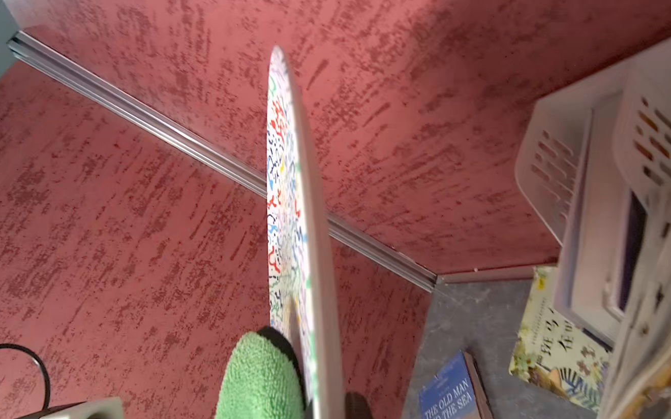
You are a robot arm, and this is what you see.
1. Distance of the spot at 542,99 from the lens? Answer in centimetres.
33.0
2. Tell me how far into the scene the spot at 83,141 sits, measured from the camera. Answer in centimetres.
64.5
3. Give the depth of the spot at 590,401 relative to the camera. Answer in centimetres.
42.0
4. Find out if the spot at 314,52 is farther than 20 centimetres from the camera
yes
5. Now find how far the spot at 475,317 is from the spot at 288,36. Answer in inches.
22.0
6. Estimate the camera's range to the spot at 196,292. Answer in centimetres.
66.3
